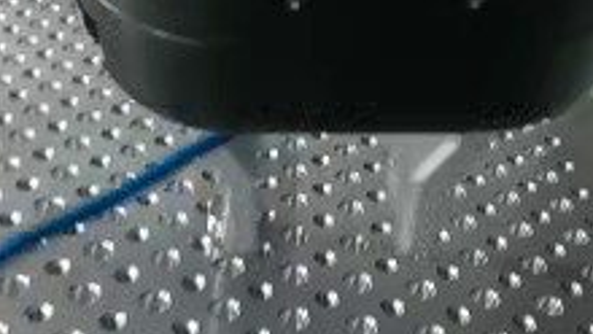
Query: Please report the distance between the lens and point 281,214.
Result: Roughly 27.7 centimeters.
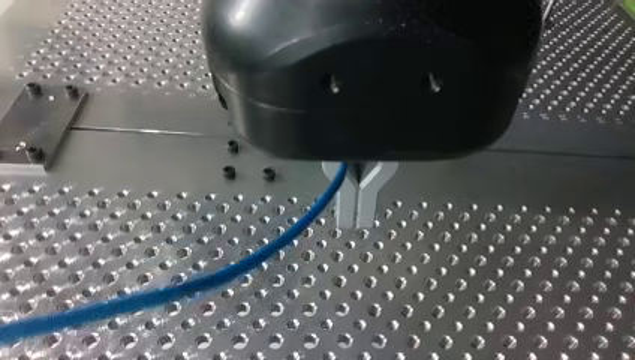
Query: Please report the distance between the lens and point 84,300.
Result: Roughly 26.5 centimeters.
